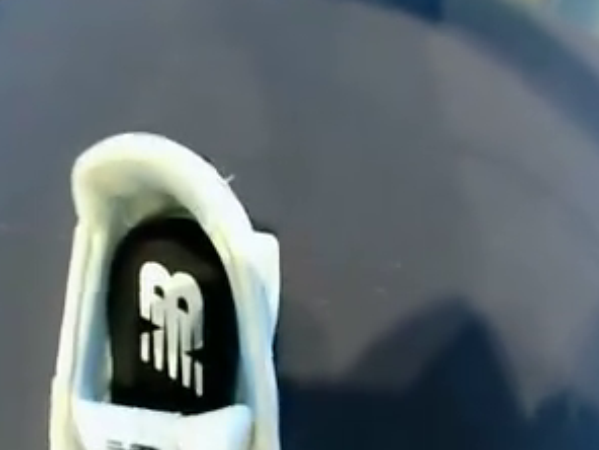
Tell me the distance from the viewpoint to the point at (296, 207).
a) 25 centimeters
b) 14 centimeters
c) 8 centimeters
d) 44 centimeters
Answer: a
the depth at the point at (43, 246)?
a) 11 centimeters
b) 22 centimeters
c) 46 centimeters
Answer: b
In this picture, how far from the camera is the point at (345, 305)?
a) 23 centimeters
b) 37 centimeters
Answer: a
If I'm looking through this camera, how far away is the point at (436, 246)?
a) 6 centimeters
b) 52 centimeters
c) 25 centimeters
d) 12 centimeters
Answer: c
